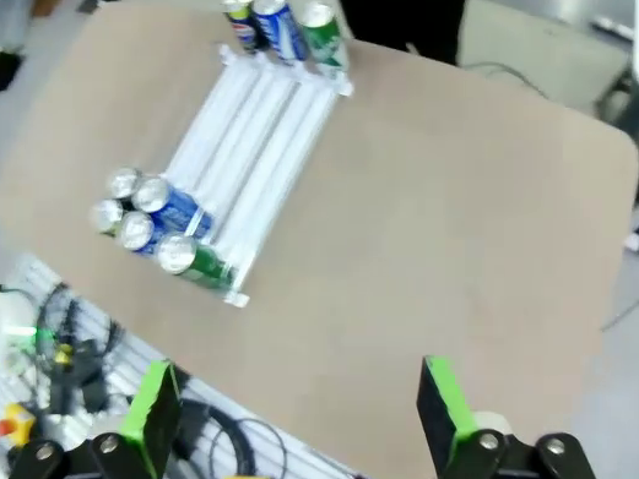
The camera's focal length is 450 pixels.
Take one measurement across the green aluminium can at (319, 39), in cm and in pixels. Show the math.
Actual span ≈ 4.9 cm
Edge pixels: (308, 44), (340, 33)
Apparent span = sqrt((340 - 308)^2 + (44 - 33)^2) = 34 px
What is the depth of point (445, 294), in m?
0.559
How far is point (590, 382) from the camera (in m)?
1.203
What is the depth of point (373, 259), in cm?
59.7
